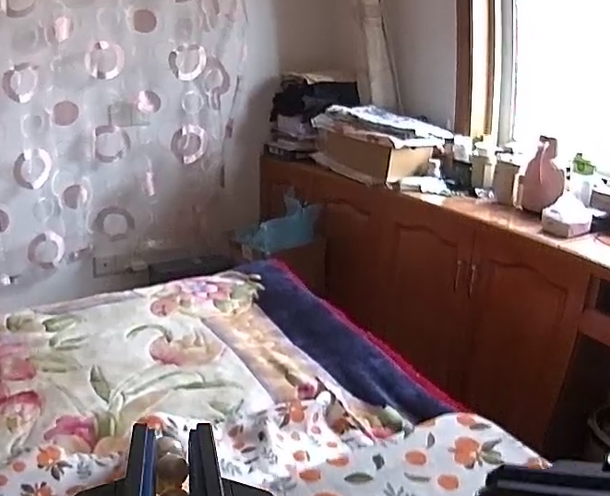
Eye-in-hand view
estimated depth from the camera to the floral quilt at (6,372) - 1.02 metres
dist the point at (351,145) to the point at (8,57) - 1.25 metres
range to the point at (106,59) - 1.93 metres
